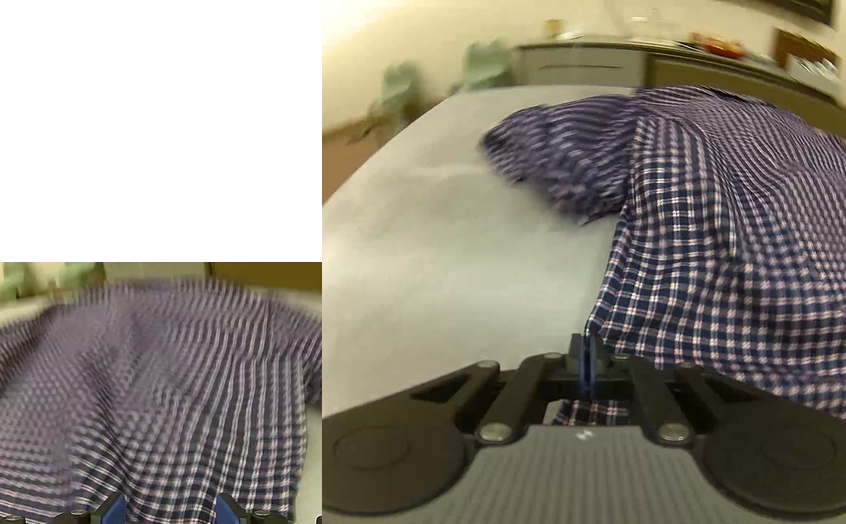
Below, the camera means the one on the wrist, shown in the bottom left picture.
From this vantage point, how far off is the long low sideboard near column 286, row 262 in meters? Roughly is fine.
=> 1.2 meters
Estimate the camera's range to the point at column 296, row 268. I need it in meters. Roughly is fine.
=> 1.2 meters
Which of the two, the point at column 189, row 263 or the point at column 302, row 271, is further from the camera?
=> The point at column 189, row 263
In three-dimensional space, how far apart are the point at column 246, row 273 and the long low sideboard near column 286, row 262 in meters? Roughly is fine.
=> 0.2 meters
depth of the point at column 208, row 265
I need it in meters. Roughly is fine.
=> 1.4 meters
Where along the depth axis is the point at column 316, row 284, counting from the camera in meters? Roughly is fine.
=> 1.2 meters
